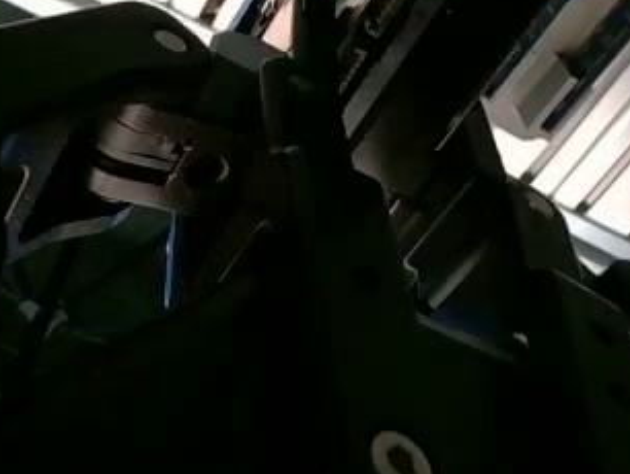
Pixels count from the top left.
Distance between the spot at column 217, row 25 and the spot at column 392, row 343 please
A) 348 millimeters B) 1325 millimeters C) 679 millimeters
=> A
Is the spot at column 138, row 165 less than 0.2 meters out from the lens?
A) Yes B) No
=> A
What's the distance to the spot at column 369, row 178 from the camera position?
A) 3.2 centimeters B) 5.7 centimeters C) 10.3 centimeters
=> C
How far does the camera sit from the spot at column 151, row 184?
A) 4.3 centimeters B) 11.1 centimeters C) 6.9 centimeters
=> B
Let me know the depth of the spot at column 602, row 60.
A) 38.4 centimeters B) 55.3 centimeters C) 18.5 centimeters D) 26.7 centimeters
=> A
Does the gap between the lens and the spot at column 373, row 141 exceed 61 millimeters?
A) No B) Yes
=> B
